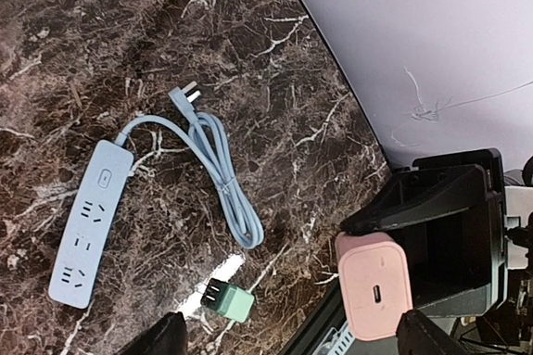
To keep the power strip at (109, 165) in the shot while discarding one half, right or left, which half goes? right
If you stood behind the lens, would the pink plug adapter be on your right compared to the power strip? yes
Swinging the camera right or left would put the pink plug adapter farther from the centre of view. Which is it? left
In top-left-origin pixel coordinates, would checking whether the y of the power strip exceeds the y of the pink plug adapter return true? no
